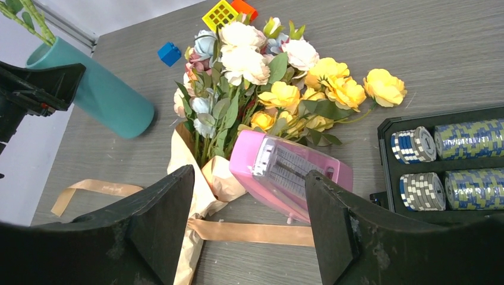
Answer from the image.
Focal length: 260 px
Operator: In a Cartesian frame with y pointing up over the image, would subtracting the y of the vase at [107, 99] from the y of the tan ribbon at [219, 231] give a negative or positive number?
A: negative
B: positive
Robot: A
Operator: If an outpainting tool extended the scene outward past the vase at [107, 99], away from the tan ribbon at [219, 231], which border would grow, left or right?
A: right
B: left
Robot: B
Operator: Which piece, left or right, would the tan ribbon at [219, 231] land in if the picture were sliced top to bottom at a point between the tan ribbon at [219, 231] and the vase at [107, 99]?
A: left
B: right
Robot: B
